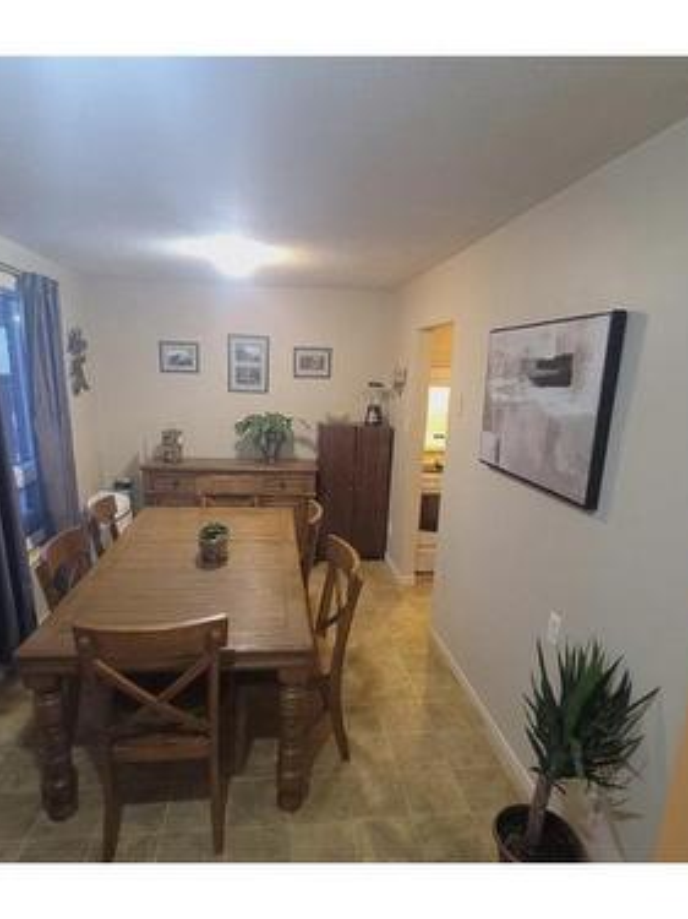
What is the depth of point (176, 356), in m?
3.932
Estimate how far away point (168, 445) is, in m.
3.872
